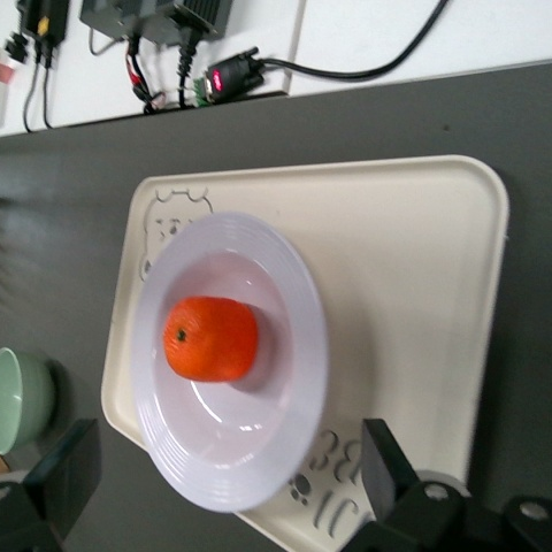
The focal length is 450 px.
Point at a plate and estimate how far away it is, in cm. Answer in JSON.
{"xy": [227, 443], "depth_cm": 36.2}
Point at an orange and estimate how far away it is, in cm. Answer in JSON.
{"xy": [211, 332], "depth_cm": 31.5}
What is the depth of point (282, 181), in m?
0.35
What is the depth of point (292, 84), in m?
0.37
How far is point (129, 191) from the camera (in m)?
0.52
